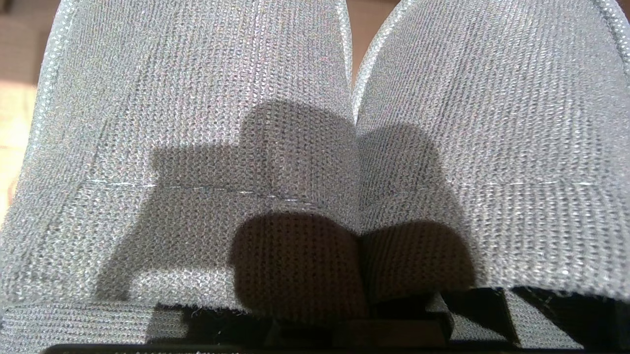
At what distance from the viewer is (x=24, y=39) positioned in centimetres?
59.5

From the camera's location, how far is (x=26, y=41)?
595 mm
